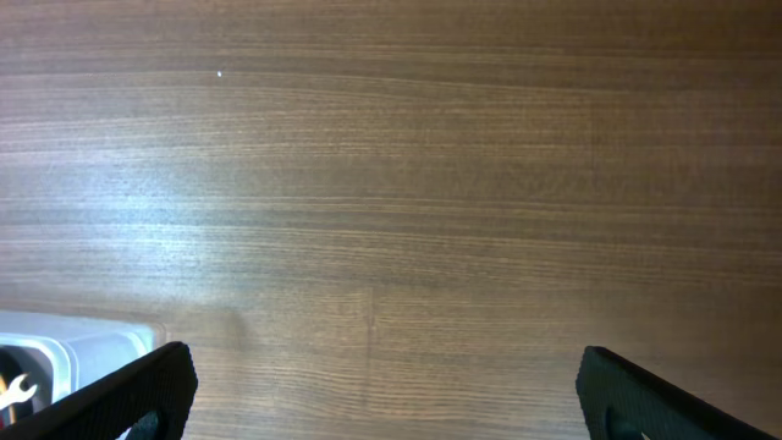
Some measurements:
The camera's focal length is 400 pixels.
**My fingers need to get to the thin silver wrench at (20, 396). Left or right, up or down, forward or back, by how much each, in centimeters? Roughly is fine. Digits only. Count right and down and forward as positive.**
(-29, +19, +15)

